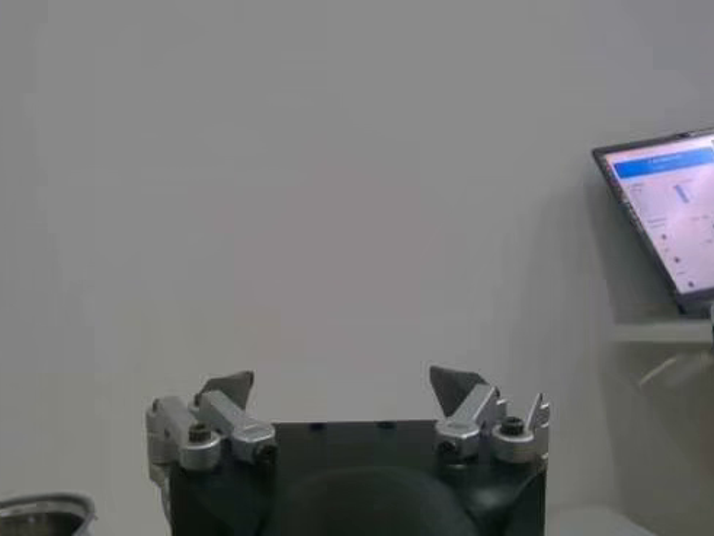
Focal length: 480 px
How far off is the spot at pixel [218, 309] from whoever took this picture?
Roughly 626 mm

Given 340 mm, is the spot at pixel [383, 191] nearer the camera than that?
No

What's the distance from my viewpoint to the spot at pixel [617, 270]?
Roughly 696 mm

